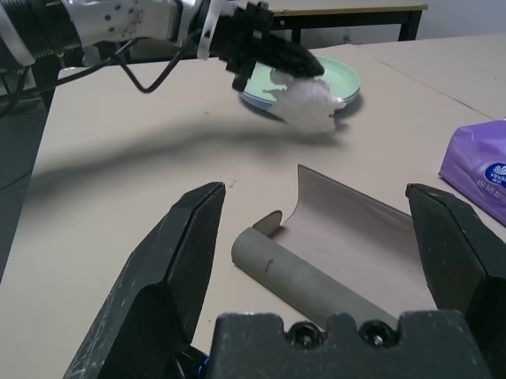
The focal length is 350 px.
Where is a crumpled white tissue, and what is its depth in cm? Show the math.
Pixel: (307, 104)
Endpoints: (299, 131), (309, 78)
Size in the image = sqrt((309 - 299)^2 + (131 - 78)^2) = 54 px
Real size ≈ 6.4 cm
Depth = focal length * real size / size in the image = 350 * 6.4 / 54 = 41.5 cm
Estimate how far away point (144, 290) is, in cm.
7.4
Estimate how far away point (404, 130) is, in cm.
46.1
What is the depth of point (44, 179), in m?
0.333
